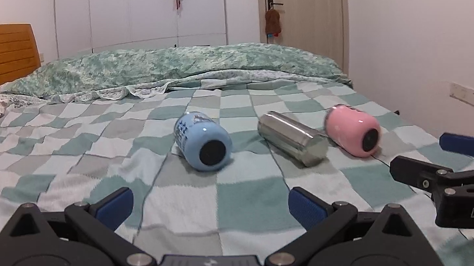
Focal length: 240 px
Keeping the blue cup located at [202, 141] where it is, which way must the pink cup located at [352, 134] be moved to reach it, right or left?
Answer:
Left.
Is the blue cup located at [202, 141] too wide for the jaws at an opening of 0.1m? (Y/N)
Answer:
N.
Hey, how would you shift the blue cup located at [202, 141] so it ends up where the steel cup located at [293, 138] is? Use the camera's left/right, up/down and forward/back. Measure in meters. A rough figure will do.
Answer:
Right by 0.15m, up by 0.00m, forward by 0.02m.
